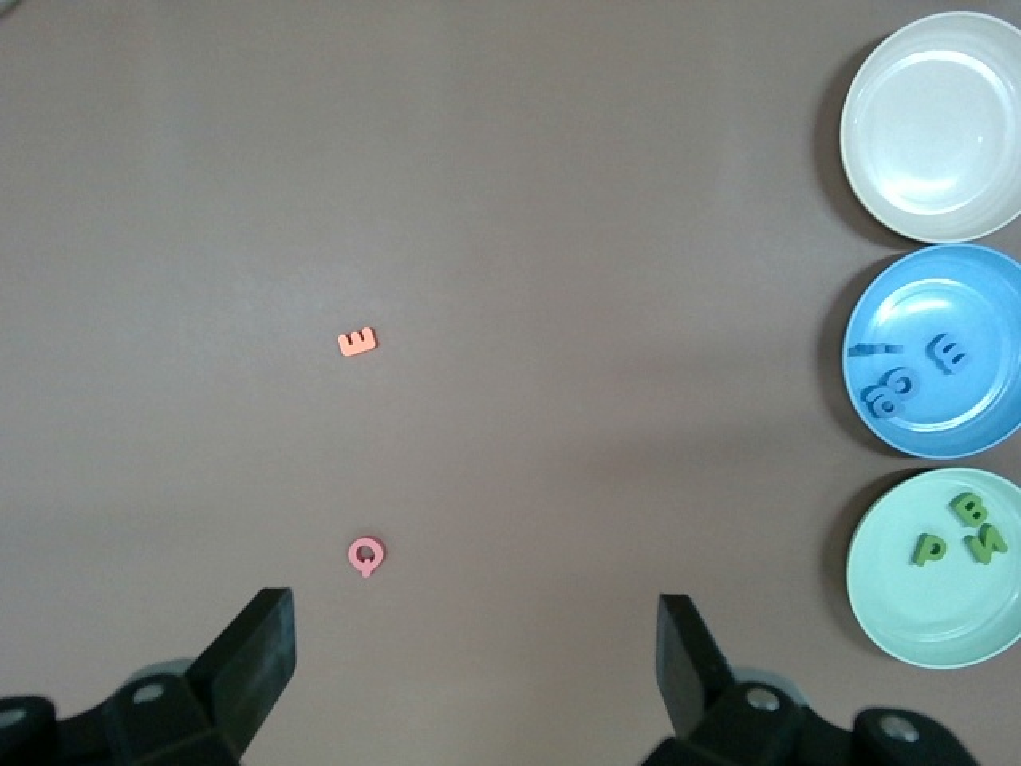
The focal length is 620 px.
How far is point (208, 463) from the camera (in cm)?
58.7
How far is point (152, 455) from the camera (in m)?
0.58
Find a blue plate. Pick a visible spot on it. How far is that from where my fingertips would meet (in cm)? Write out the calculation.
Where the fingertips would meet: pixel (476, 623), depth: about 16.4 cm
Blue plate: pixel (934, 327), depth: about 57.9 cm
Ahead = object depth - fingertip depth = 57.9 - 16.4 = 41.5 cm
Right of the fingertips: about 40.6 cm
Down from the fingertips: about -12.1 cm
Total distance = sqrt(ahead^2 + right^2 + down^2) = sqrt(41.5^2 + 40.6^2 + (-12.1)^2) = 59.3 cm
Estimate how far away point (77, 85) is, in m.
0.55
